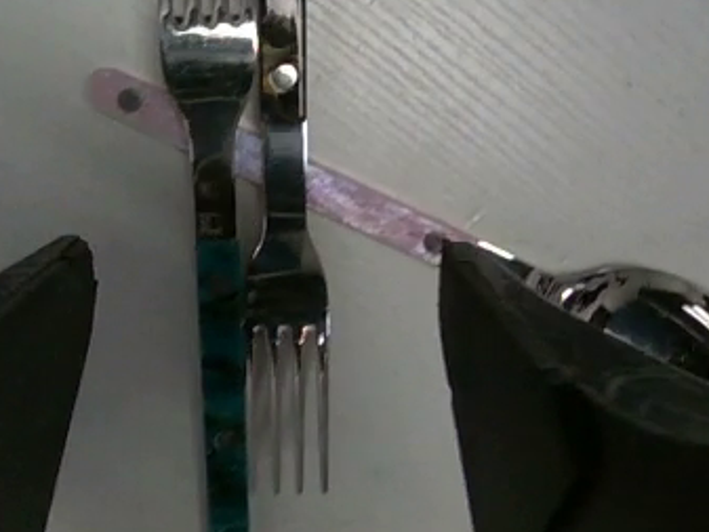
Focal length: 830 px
- sideways offset the teal-handled fork vs gripper
I need it in inches.
- left by 0.7 inches
- find the forward offset of the teal-handled fork from the fingertips along the approach axis
I need it in inches.
- 3.2 inches
